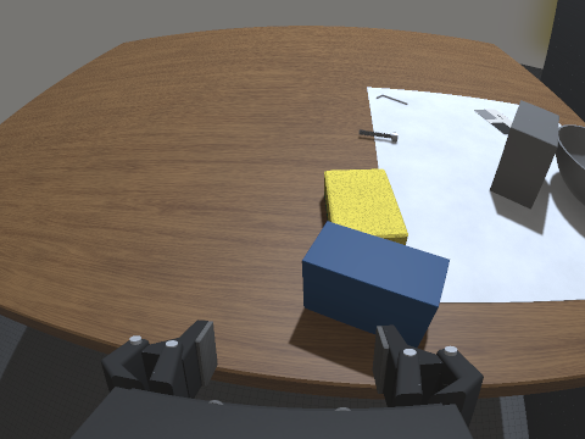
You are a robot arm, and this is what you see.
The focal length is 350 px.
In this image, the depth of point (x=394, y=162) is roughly 40.3 cm.
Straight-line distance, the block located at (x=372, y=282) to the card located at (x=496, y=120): 45.4 cm.
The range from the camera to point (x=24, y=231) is 34.6 cm.
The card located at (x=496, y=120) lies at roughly 49.2 cm from the camera.
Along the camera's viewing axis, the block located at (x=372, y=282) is 20.9 cm out.
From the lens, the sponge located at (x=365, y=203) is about 30.5 cm away.
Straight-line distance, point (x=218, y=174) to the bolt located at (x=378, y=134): 21.2 cm.
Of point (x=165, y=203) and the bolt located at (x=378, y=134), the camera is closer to point (x=165, y=203).
